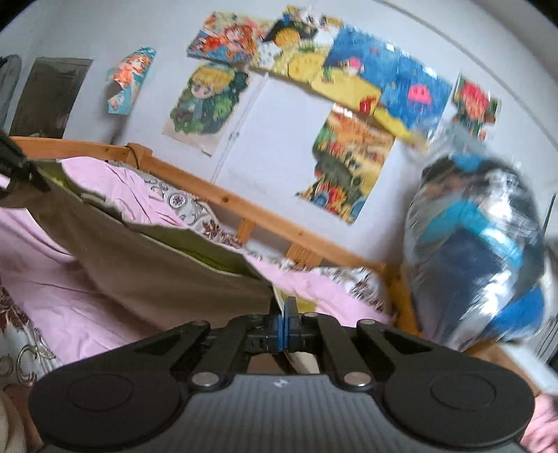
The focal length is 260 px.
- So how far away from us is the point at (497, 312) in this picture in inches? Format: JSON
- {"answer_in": 13.0}
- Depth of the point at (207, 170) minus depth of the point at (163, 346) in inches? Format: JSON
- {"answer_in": 34.2}
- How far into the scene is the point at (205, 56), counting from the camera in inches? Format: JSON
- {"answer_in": 32.9}
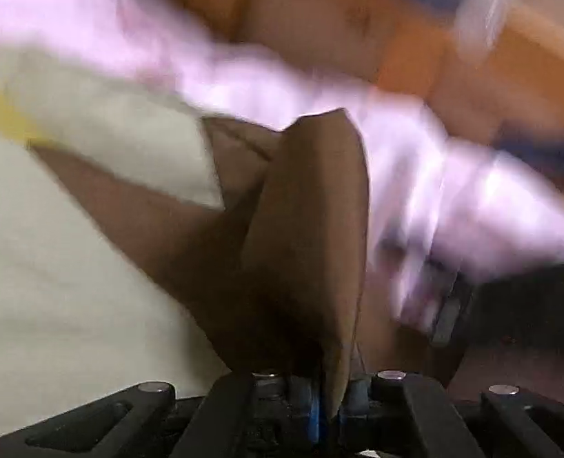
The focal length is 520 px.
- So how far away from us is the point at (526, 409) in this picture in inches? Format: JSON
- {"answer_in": 3.3}
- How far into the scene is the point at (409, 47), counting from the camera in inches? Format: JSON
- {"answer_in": 16.1}
